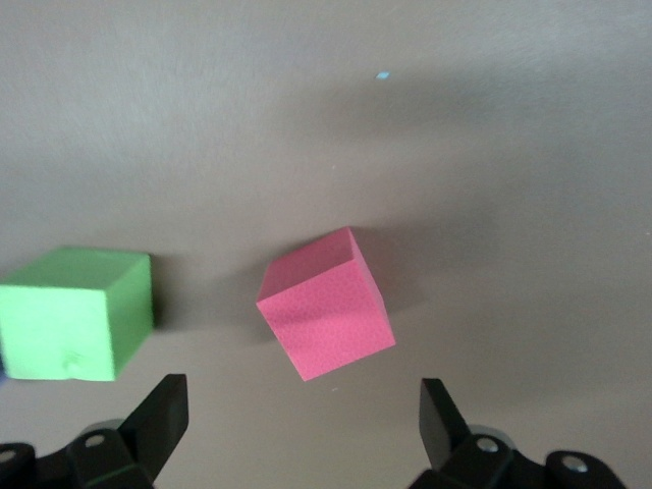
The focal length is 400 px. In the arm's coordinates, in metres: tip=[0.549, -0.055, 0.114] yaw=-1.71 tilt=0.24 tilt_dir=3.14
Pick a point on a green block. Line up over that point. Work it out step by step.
Green block: at (73, 315)
Going straight down, the gripper lands at: (307, 325)
Offset right in the image ≈ -0.128 m
Offset up in the image ≈ 0.010 m
Image right, in the arm's axes = (cos(yaw), sin(yaw)) = (cos(-1.71), sin(-1.71)) = (-0.139, -0.990)
Image up, in the arm's axes = (-sin(yaw), cos(yaw)) = (0.990, -0.139)
Move = offset right × image right + offset up × image up = -0.128 × (-0.139, -0.990) + 0.010 × (0.990, -0.139) = (0.028, 0.125) m
Target = tip + move = (0.549, -0.055) + (0.028, 0.125) = (0.577, 0.070) m
Distance to move = √(0.028² + 0.125²) = 0.128 m
Lined up to begin with (within 0.02 m)? 0.128 ≥ 0.02, so no
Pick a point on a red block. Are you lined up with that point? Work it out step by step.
Red block: at (327, 306)
Going straight down, the gripper lands at: (307, 325)
Offset right in the image ≈ 0.011 m
Offset up in the image ≈ 0.012 m
Image right, in the arm's axes = (cos(yaw), sin(yaw)) = (cos(-1.71), sin(-1.71)) = (-0.139, -0.990)
Image up, in the arm's axes = (-sin(yaw), cos(yaw)) = (0.990, -0.139)
Move = offset right × image right + offset up × image up = 0.011 × (-0.139, -0.990) + 0.012 × (0.990, -0.139) = (0.010, -0.013) m
Target = tip + move = (0.549, -0.055) + (0.010, -0.013) = (0.559, -0.068) m
Distance to move = √(0.010² + (-0.013)²) = 0.016 m
Lined up (within 0.02 m)? 0.016 < 0.02, so yes
